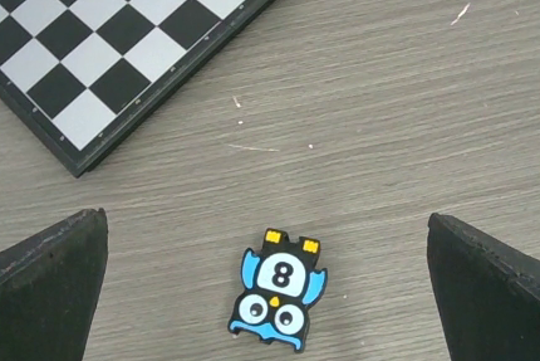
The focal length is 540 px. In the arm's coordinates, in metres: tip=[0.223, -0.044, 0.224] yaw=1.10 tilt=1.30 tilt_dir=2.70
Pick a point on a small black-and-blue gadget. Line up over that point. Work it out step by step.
Small black-and-blue gadget: pixel (276, 292)
Where the gripper would land: (302, 318)
Offset right in the image ≈ -0.015 m
Offset up in the image ≈ 0.017 m
Image right, in the arm's axes = (cos(yaw), sin(yaw)) = (cos(1.10), sin(1.10)) = (0.454, 0.891)
Image up, in the arm's axes = (-sin(yaw), cos(yaw)) = (-0.891, 0.454)
Move = offset right * image right + offset up * image up = -0.015 * (0.454, 0.891) + 0.017 * (-0.891, 0.454) = (-0.022, -0.006) m
Target = tip + move = (0.223, -0.044) + (-0.022, -0.006) = (0.201, -0.050) m
Length of the move = sqrt((-0.022)^2 + (-0.006)^2) = 0.023 m
Lined up to begin with (within 0.02 m)? 0.023 >= 0.02, so no
